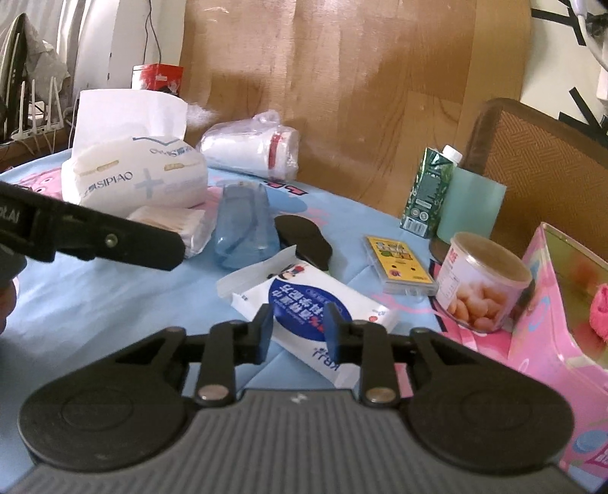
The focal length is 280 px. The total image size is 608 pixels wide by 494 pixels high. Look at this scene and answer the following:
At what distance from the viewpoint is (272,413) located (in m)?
0.049

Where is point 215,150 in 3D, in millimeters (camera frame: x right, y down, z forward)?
(-135, -154, 428)

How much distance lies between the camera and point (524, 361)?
0.128 metres

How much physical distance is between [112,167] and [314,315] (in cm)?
22.4

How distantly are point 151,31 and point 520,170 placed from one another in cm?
93.4

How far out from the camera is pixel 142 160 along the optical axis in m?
0.238

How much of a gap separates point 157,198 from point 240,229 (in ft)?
0.331

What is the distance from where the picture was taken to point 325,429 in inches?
1.77

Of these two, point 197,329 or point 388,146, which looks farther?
point 388,146

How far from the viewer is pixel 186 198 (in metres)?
0.287

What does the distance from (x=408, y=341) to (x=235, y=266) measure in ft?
0.508

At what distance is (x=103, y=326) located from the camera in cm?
14.1

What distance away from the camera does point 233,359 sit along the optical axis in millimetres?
71

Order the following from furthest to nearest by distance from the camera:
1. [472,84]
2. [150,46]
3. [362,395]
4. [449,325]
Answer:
[150,46]
[472,84]
[449,325]
[362,395]

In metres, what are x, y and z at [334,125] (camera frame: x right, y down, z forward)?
(0.063, -0.207, 0.457)

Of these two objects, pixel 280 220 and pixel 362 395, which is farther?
pixel 280 220

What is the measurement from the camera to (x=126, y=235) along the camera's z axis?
0.097 meters

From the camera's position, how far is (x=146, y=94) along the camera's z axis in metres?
0.229

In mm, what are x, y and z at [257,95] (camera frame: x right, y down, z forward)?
(-84, -306, 516)

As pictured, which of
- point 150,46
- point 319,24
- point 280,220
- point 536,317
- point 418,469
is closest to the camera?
point 418,469

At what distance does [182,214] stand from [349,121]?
1.089ft

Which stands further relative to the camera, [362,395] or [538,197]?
[538,197]

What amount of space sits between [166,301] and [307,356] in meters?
0.100
